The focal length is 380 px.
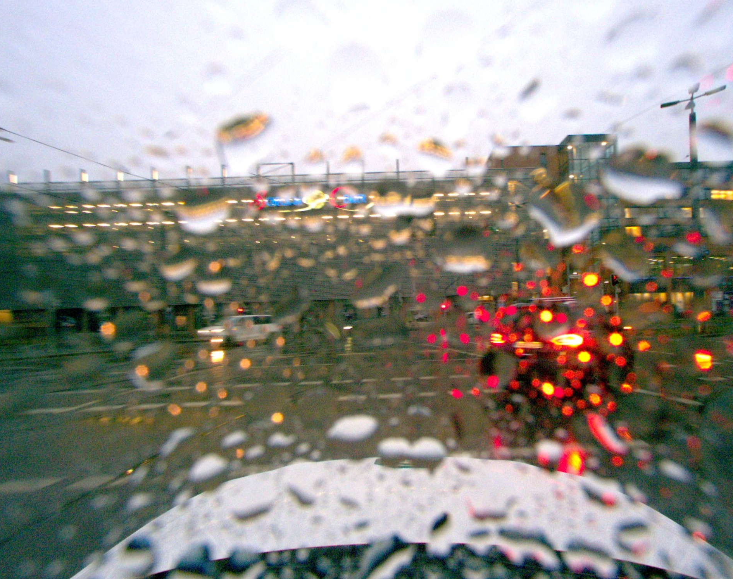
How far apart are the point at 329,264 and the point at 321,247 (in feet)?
8.87

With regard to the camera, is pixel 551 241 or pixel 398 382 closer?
pixel 398 382

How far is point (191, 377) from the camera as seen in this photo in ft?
31.6

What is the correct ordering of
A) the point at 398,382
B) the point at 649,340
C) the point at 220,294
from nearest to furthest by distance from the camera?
1. the point at 398,382
2. the point at 649,340
3. the point at 220,294

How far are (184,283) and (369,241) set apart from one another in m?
28.5

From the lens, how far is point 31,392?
8.58 m

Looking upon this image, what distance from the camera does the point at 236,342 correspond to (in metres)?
23.8

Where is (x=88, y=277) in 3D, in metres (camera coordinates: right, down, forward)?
(-41.01, -1.58, 60.32)

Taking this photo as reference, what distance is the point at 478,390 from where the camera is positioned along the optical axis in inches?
268

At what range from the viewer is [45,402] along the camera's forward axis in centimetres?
713

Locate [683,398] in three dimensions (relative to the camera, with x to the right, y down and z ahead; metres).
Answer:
(5.40, 1.82, 5.83)

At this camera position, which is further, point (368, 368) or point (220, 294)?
point (220, 294)

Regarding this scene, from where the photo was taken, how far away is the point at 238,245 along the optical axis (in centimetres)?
5914

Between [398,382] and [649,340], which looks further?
[649,340]

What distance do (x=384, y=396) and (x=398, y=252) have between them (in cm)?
5058

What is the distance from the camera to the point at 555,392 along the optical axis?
20.3 ft

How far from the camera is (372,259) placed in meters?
57.0

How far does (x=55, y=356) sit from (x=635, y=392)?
22824mm

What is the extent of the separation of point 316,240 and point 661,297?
5731 cm

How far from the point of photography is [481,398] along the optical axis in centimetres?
681

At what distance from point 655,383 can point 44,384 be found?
1395cm

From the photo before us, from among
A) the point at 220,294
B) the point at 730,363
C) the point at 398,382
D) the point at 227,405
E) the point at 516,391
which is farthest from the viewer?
the point at 220,294

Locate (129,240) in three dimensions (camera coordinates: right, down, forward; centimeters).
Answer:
(-3841, -767, 6603)
